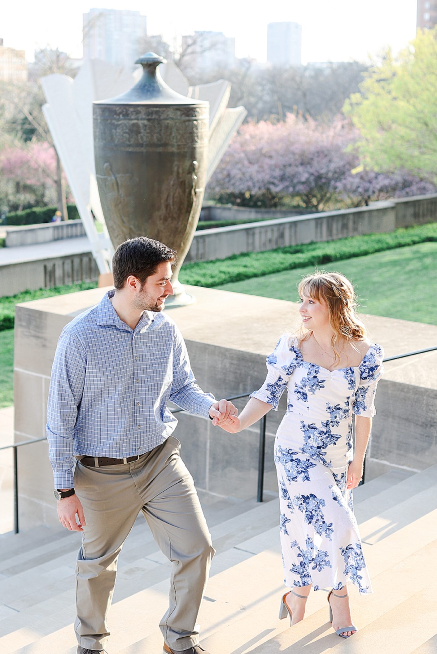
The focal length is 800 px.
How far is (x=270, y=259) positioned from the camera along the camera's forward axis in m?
18.8

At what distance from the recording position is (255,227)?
811 inches

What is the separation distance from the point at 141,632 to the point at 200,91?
8.46m

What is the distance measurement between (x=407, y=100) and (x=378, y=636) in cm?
1738

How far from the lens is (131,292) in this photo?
9.89ft

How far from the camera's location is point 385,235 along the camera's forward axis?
21.8m

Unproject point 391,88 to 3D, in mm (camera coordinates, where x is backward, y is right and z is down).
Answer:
(-19515, 4244, -5843)

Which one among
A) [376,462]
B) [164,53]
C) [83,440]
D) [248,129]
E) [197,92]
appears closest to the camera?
[83,440]

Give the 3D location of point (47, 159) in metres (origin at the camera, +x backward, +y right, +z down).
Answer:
(-33.85, -7.23, -7.09)

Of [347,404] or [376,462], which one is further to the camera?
[376,462]

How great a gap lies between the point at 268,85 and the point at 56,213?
2297cm

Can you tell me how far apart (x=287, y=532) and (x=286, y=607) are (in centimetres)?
36

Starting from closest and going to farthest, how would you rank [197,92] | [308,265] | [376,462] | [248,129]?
[376,462]
[197,92]
[308,265]
[248,129]

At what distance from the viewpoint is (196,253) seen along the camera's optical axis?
1961 centimetres

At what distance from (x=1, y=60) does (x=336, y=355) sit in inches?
1815

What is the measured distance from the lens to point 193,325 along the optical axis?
7.29 metres

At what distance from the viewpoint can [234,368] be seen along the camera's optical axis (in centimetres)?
648

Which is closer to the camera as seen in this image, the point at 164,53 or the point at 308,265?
the point at 308,265

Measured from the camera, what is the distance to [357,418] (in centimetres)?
334

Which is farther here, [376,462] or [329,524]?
[376,462]

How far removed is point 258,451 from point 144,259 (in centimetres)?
359

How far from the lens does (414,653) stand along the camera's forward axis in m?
2.77

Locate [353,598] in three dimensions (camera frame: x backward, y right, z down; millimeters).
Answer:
(-3562, 598, 1204)
